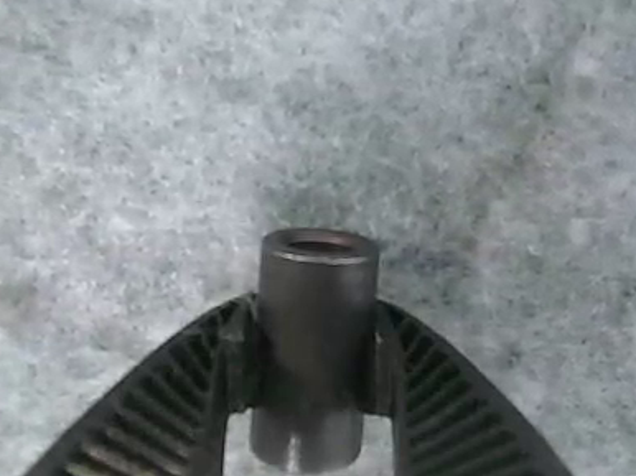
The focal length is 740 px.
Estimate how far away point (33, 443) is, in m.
0.139
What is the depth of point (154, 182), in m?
0.130
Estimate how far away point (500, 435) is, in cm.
9.6
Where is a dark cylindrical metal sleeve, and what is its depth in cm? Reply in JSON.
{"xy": [317, 300], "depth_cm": 11.2}
